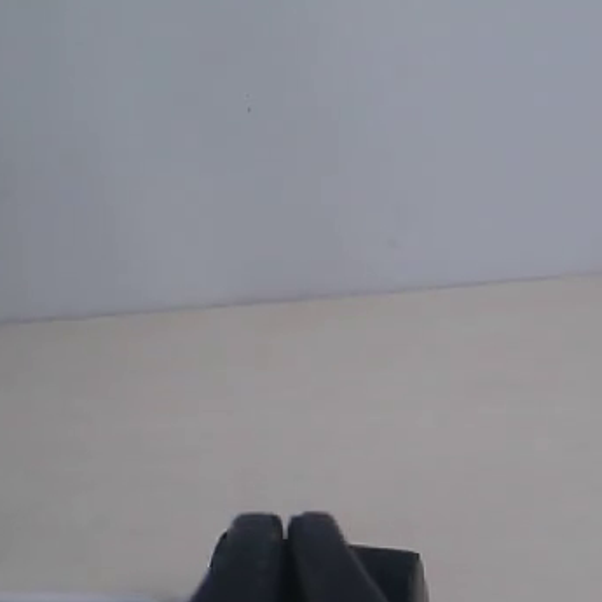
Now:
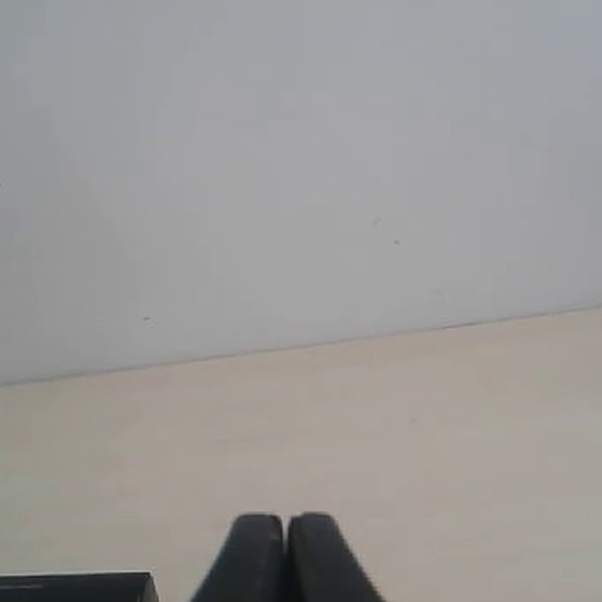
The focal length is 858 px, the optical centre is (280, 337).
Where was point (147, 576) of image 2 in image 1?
[414, 555]
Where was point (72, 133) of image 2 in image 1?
[330, 62]
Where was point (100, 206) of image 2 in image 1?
[354, 137]
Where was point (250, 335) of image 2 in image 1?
[501, 270]
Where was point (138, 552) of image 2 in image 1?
[392, 504]
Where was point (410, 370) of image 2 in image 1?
out of view
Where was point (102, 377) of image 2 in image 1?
[346, 307]
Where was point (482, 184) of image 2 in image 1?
out of view
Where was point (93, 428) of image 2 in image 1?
[340, 363]
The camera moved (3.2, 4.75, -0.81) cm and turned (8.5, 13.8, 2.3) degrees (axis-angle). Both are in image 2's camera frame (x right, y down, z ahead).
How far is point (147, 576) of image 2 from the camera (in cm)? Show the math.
Match in image 1: (414, 555)
Lens distortion: small
With the camera's turn undone = (414, 555) rotated by (-8.5, -13.8, -2.3) degrees = (219, 693)
Disparity in y = 693 − 576 = 117 px
Pixels from centre = 693 − 337 = 356 px
Depth = (focal length × move down − pixels from centre × move ahead) ÷ disparity = (858 × 4.75 − 356 × (-0.81)) ÷ 117 = (4075.5 − (-288.36)) ÷ 117 = 4363.86 ÷ 117 = 37.3 cm
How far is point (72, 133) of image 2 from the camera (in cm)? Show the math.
Match in image 1: (330, 62)
Lens distortion: small
With the camera's turn undone = (330, 62) rotated by (-8.5, -13.8, -2.3) degrees = (115, 197)
Disparity in y = 197 − 133 = 64 px
Pixels from centre = 197 − 337 = -140 px
Depth = (focal length × move down − pixels from centre × move ahead) ÷ disparity = (858 × 4.75 − (-140) × (-0.81)) ÷ 64 = (4075.5 − 113.4) ÷ 64 = 3962.1 ÷ 64 = 61.9 cm
